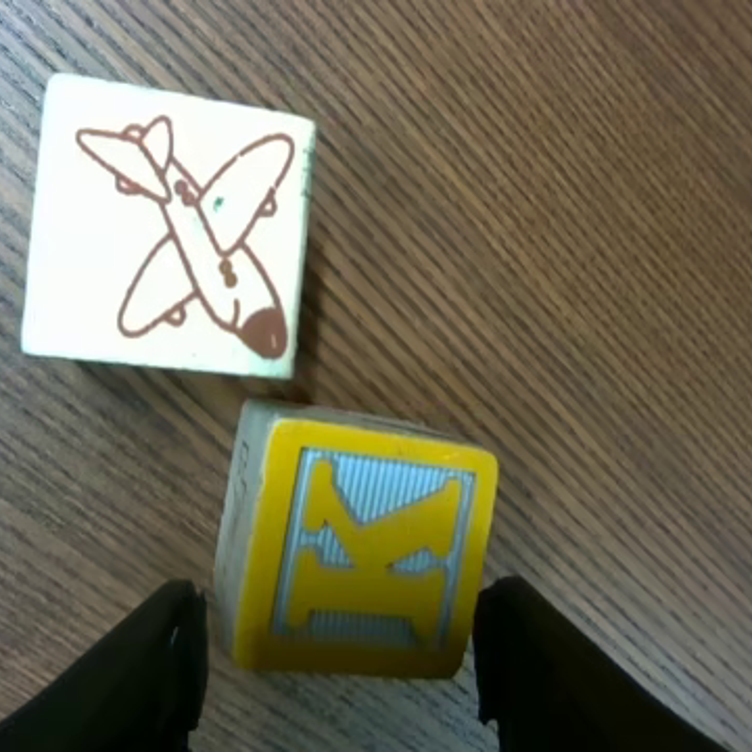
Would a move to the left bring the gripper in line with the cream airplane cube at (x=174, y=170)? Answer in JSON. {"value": true}
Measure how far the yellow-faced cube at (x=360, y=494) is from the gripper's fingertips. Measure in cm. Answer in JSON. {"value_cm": 2.5}
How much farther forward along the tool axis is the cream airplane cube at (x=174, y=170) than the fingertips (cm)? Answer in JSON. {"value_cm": 0.5}
